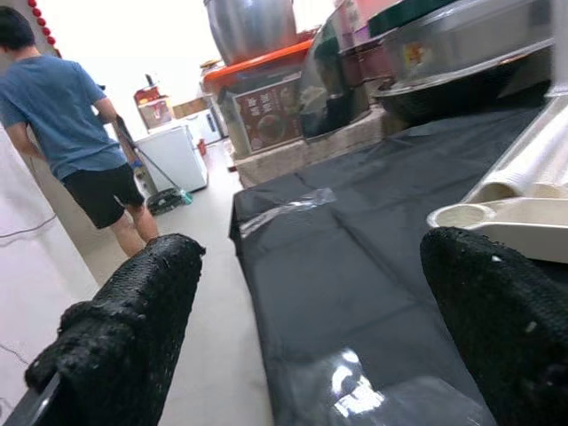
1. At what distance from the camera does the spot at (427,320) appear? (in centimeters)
29.4 centimeters
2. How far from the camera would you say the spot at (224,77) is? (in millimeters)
1103 millimeters
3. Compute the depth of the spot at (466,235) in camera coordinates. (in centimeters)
8.6 centimeters
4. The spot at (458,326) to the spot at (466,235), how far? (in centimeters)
2.1 centimeters
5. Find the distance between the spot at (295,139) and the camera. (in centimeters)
117.8 centimeters
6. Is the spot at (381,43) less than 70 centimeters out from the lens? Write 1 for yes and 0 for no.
0
